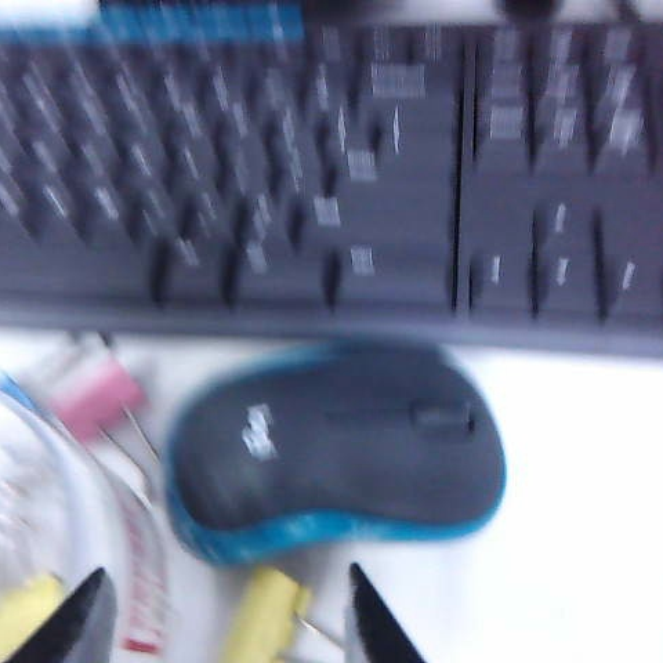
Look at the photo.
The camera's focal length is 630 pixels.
**Question:** How far forward, along the gripper's axis, is the mouse located at (341, 441) from the tips of the jaws? Use cm. Leave out the unit.
**Answer:** 5.9

**Question:** Please say if the mouse located at (341, 441) is on the left or right of the tool.
**Answer:** right

**Question:** Up or down, going by the wrist camera, to point the end effector at the black keyboard located at (267, 173)?
**Answer:** up

